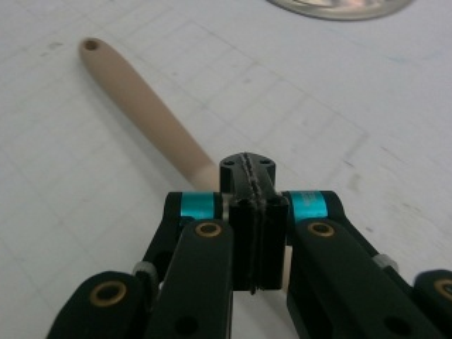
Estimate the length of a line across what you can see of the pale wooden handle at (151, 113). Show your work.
True size ≈ 1.9 cm
Edge pixels: (137, 126), (163, 103)
Size in the image = sqrt((163 - 137)^2 + (126 - 103)^2) = 35 px
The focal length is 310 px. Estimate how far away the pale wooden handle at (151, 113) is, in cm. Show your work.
Distance = focal length * true size / size in the image = 310 * 1.9 / 35 = 16.8 cm
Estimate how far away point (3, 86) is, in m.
0.181
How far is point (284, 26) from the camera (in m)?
0.209
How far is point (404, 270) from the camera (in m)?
0.132
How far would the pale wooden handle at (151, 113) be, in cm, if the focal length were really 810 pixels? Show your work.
Distance = focal length * true size / size in the image = 810 * 1.9 / 35 = 44.0 cm
